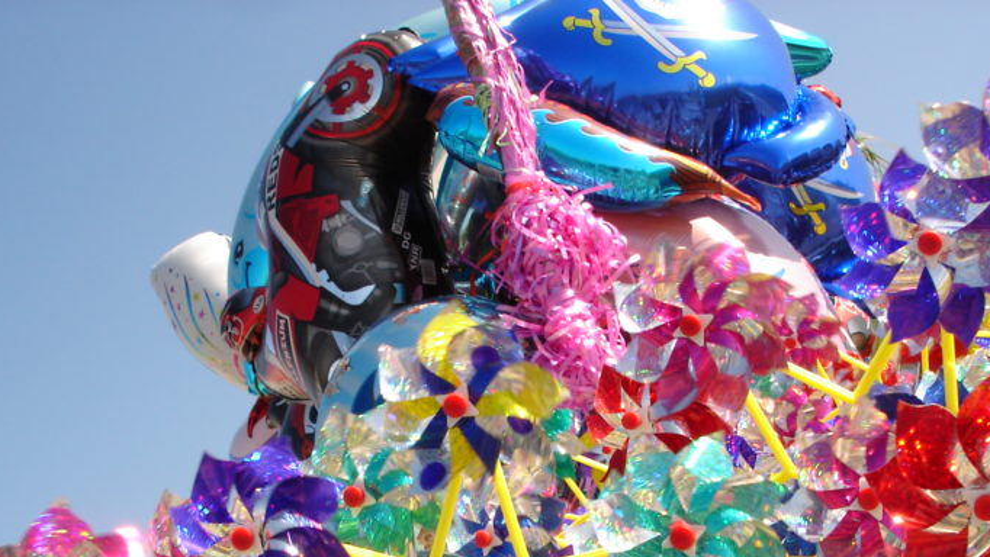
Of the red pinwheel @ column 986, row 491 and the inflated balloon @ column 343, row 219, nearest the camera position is the red pinwheel.
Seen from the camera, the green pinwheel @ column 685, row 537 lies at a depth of 108.9 centimetres.
